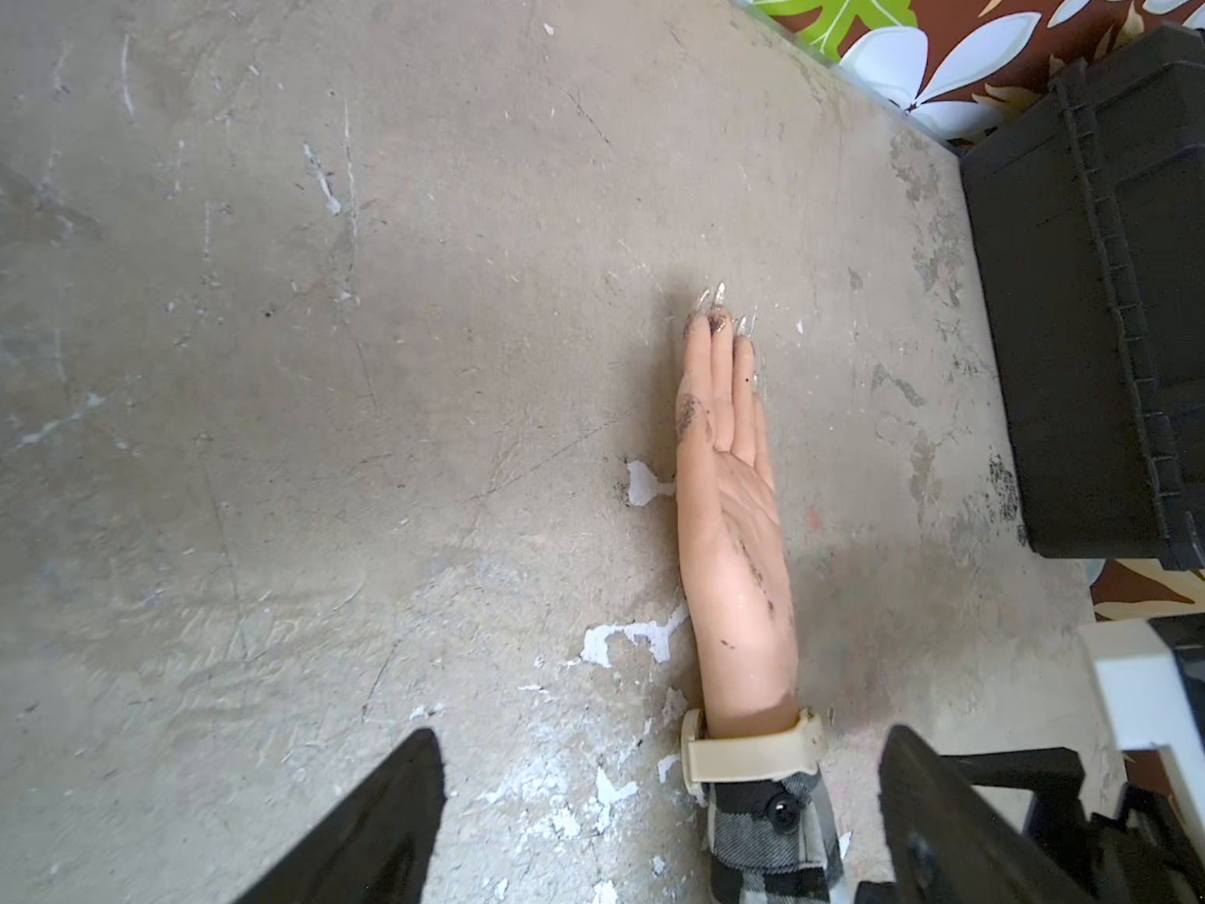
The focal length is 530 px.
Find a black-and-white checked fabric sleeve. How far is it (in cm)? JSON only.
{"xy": [780, 893], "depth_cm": 20.4}
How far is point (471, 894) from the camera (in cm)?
18.6
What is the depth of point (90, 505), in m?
0.150
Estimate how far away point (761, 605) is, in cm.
22.9
